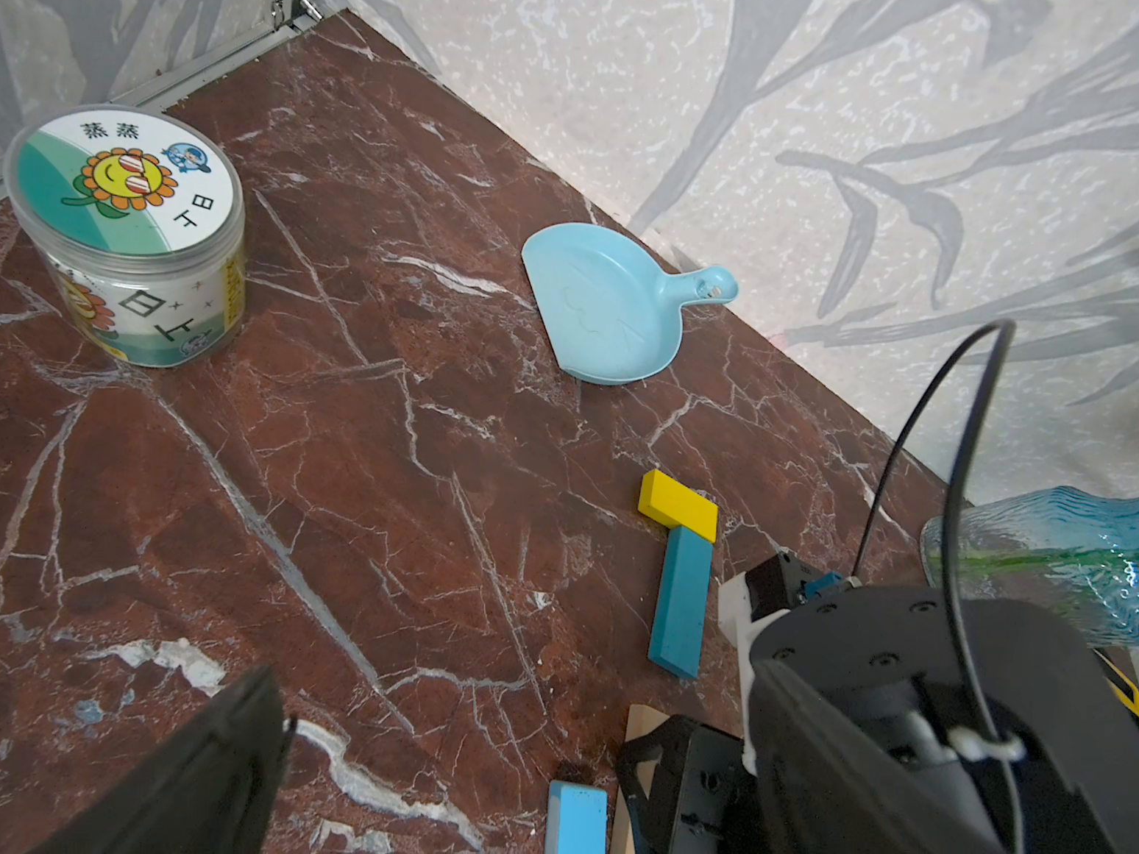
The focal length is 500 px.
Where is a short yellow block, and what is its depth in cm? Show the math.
Pixel: (677, 493)
Edge pixels: (641, 488), (716, 525)
Apparent size = sqrt((716 - 641)^2 + (525 - 488)^2) = 84 px
Actual size ≈ 6.5 cm
Depth = focal length * actual size / apparent size = 500 * 6.5 / 84 = 38.7 cm
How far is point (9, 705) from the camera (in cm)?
19.6
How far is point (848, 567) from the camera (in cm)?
44.3
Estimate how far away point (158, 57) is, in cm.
39.4
